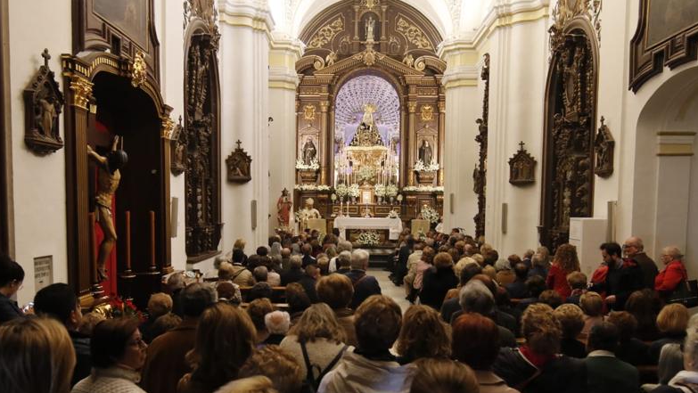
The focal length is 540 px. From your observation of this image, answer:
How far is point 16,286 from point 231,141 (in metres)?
9.86

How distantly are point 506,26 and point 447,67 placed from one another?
8268 mm

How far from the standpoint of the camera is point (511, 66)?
1371 centimetres

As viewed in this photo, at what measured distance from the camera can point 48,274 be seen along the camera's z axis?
5.17 metres

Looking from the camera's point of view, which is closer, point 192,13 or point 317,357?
point 317,357

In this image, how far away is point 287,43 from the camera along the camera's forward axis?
20572mm

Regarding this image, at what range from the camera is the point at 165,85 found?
8.64 m

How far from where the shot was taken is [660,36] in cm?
783

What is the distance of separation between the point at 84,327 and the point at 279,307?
2316 millimetres

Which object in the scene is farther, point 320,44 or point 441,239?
point 320,44

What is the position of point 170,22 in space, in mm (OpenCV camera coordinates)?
(-2902, -2826, 8797)

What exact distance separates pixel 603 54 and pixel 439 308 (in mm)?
5756

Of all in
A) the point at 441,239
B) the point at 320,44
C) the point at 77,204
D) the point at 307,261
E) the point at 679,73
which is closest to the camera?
the point at 77,204

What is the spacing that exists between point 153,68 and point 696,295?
7.81m

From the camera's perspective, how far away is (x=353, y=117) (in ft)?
89.7

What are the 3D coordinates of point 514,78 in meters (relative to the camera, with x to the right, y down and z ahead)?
(4.04, -2.87, 13.50)

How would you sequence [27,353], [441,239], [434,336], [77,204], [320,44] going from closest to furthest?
[27,353], [434,336], [77,204], [441,239], [320,44]

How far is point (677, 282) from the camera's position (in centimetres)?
645

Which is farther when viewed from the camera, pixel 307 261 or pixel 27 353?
pixel 307 261

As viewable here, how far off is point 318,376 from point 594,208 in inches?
323

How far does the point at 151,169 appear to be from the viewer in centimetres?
821

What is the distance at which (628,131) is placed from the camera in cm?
875

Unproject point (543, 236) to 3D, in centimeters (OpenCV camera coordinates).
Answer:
(429, 89, 1220)
